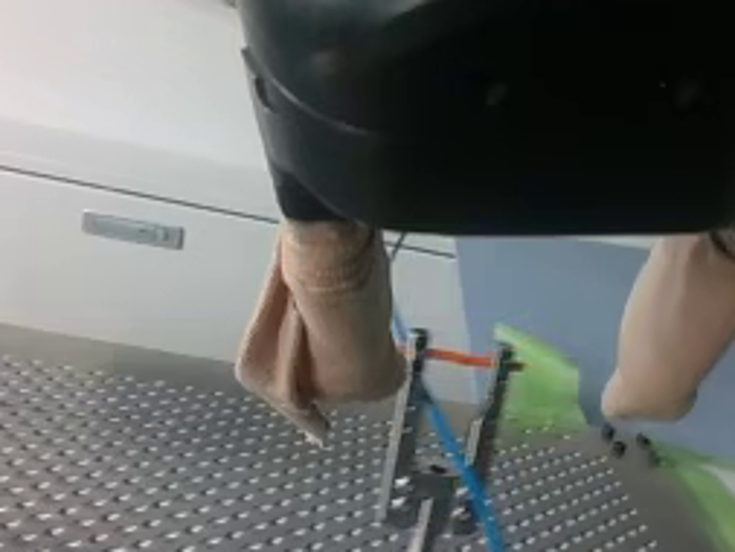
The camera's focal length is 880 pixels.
Q: quick check: pixel (103, 347) or pixel (498, 376) closer to cam?
A: pixel (498, 376)
Q: What's the camera depth reading for pixel (570, 504)? Measure in cm.
A: 55.8
Q: How far away does pixel (733, 393) sit from the point where this was shot? Measure in cm.
A: 83.0
Q: Looking at this photo, what's the depth of pixel (233, 326)? Measure in cm.
A: 111.4
